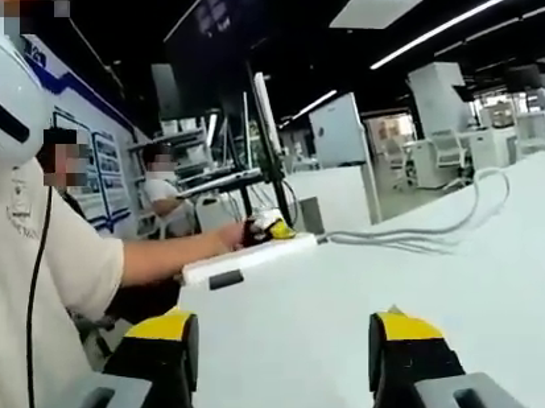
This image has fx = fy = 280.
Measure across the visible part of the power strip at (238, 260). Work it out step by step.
Physical size ≈ 22.1 cm
Opposite edges: (184, 276), (316, 239)
Size in the image = √((316 - 184)² + (276 - 239)²) = 137 px
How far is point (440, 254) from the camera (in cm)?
28.7
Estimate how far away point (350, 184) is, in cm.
198.5
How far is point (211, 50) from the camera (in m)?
0.903
